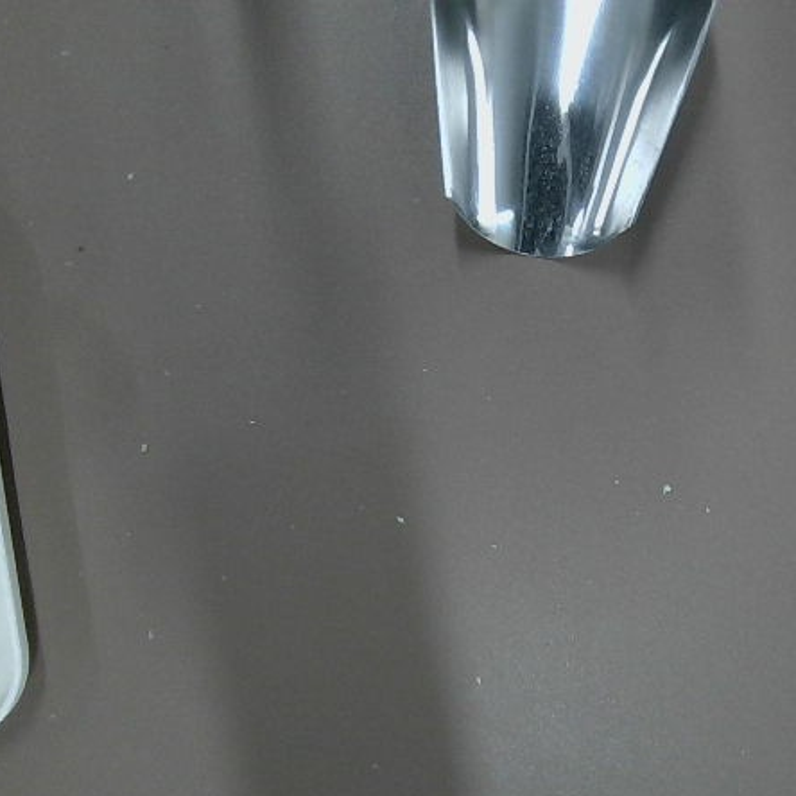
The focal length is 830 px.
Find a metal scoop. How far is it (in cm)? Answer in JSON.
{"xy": [558, 90], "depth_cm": 28.7}
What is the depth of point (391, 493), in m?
0.324
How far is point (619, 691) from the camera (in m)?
0.327
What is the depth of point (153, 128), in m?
0.316
